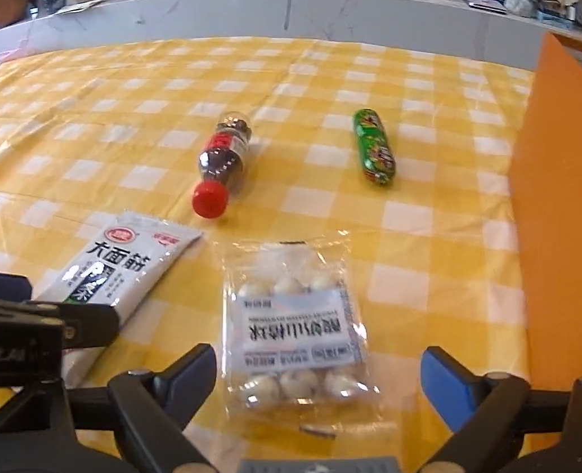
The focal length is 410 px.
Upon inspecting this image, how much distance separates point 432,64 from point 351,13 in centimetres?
103.7

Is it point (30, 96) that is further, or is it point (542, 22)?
point (542, 22)

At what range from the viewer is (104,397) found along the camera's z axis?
8.4 cm

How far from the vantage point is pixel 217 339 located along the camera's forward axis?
0.19m

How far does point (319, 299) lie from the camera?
18.0cm

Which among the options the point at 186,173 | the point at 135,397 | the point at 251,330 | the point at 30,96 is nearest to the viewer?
the point at 135,397

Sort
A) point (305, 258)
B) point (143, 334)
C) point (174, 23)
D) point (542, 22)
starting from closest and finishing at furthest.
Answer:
1. point (143, 334)
2. point (305, 258)
3. point (542, 22)
4. point (174, 23)

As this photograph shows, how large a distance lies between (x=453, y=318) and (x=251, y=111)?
0.25 metres

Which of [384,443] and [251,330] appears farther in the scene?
[251,330]

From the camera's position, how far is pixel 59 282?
0.20m

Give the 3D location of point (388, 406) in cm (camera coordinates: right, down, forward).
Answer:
(3.9, 7.0, 16.1)

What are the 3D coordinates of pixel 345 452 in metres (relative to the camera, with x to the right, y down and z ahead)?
(0.020, 0.083, 0.147)

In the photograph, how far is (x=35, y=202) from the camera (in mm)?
273

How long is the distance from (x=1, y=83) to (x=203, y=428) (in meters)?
0.62

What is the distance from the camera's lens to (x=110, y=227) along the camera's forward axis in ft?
0.78

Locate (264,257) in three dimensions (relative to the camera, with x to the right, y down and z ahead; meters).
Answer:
(-0.013, 0.011, 0.216)

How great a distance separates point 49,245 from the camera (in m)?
0.24

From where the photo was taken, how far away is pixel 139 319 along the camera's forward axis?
0.20 m

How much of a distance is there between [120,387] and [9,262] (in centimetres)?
20.7

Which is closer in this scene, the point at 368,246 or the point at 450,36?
the point at 368,246

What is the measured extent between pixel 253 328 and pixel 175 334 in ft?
0.15

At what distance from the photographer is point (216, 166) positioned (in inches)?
9.97

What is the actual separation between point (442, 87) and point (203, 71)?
0.26 metres
